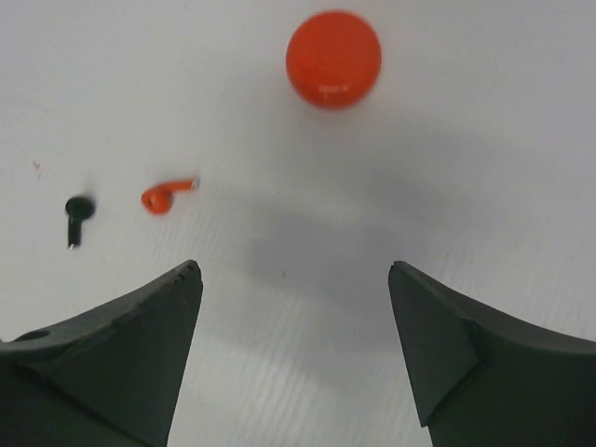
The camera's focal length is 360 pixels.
**depth of the point at (x=1, y=128) relative to the point at (x=426, y=178), how much more
Report lengths in m.**
0.038 m.

**what is distance of the point at (x=73, y=404) to the camera
Report lengths in m.**
0.065 m.

**What is the true 3D distance from the point at (x=1, y=128) to the point at (x=384, y=382) in m?**
0.279 m.

**Let me check the distance from the point at (x=235, y=255) to the point at (x=73, y=404). Report lengths in m.**
0.142 m.

**depth of the point at (x=102, y=97)
Report lengths in m.**
0.219 m.

**Need depth of the point at (x=384, y=382) from the camera. Report lengths in m.**
0.193 m.

